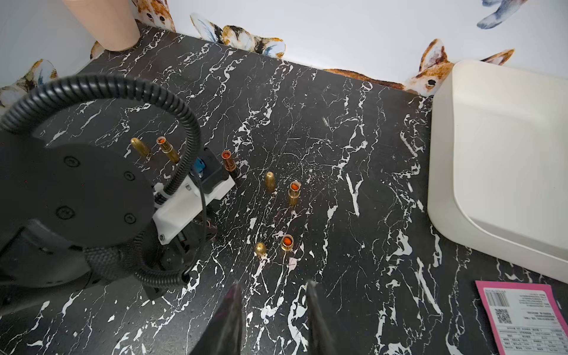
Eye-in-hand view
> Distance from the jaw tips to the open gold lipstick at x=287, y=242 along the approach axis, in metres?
0.16 metres
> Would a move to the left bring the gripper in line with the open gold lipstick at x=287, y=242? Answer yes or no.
no
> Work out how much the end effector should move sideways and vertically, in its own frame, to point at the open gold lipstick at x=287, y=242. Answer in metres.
0.02 metres to the right, then 0.12 metres down
